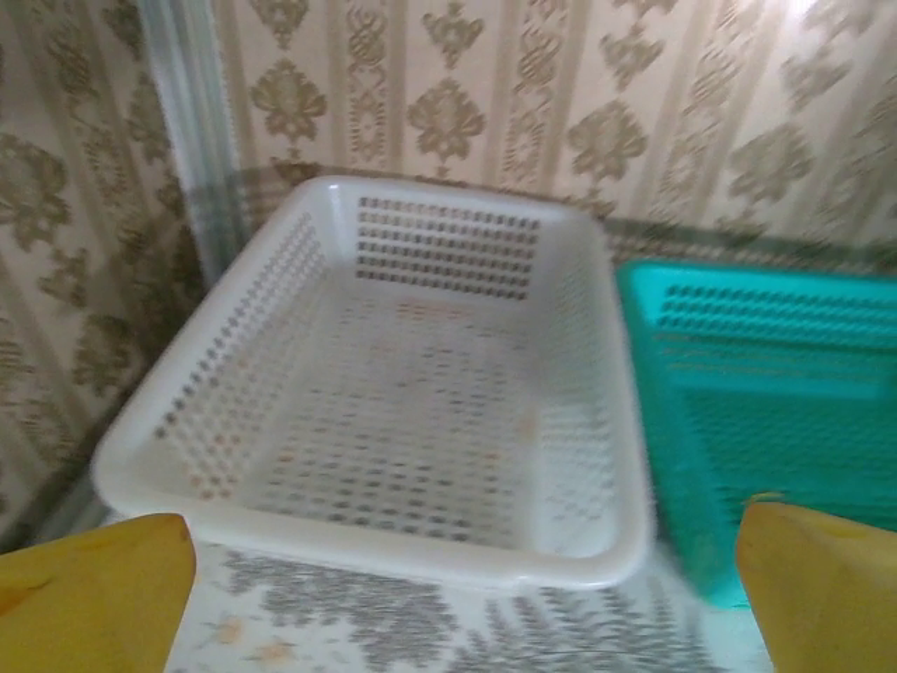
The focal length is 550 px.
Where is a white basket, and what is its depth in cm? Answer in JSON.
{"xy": [397, 396], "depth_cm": 43.3}
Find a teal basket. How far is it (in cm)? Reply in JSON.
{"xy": [767, 368], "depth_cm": 47.1}
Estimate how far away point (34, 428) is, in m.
0.368
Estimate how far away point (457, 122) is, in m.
0.478
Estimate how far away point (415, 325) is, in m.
0.499
